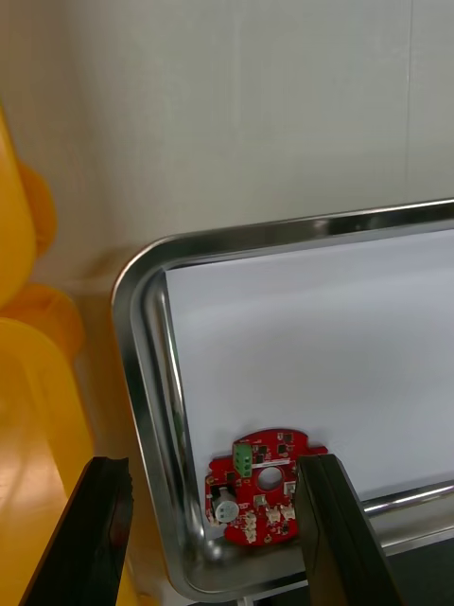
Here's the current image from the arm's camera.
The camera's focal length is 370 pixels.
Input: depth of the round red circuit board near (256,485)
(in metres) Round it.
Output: 0.26
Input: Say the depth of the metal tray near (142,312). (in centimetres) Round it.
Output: 20
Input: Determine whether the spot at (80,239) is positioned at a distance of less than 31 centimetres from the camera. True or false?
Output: true
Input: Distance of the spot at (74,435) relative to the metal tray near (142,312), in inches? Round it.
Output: 3
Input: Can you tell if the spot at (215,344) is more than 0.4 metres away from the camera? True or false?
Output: false
